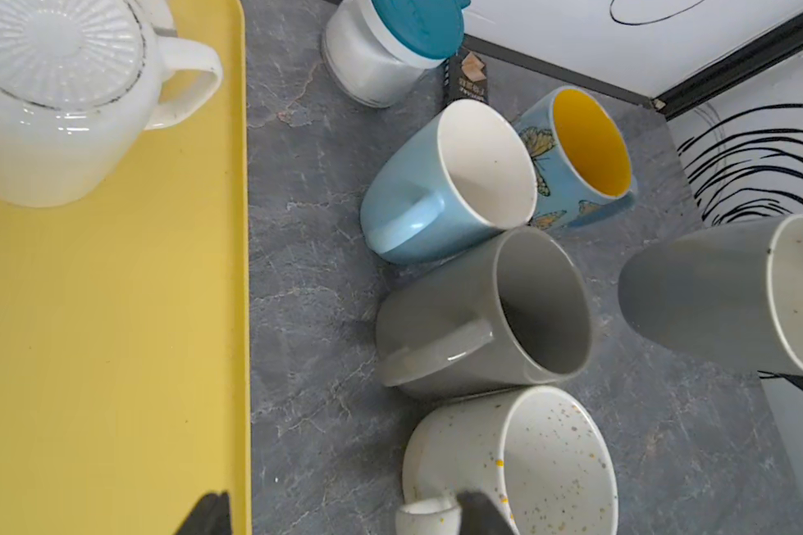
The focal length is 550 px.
Compared to the light blue mug at (453, 192), is the pale grey mug at (485, 325) down or up on screen?
down

Moving left or right — which one takes the gripper away from the white glazed ceramic mug at (535, 478)?
left

Assuming the light blue mug at (453, 192) does not move, does the gripper need to slide leftward to line up with it? Write 1 for yes and 0 for no.
0

Using the light blue mug at (453, 192) as the origin, is the white glazed ceramic mug at (535, 478) up or down along the image's vertical axis?
down

Is the pale grey mug at (485, 325) to the left or right of the gripper in the image?
right

If the camera-carrying gripper advances 0.5 m, do the fingertips travel past the point even with the light blue mug at (453, 192)? Write 1 for yes and 0 for no.
1

